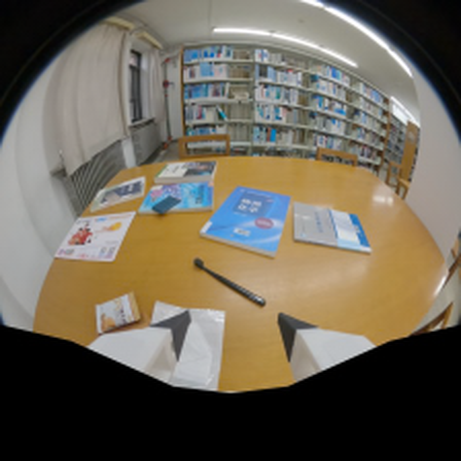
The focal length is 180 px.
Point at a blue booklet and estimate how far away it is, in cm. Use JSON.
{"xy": [247, 219], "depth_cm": 51.1}
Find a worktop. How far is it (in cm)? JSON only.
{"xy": [340, 289], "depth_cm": 34.2}
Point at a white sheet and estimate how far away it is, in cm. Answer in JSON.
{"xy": [202, 344], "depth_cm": 26.0}
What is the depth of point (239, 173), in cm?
77.4
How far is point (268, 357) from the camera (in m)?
0.247
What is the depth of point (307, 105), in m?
2.111
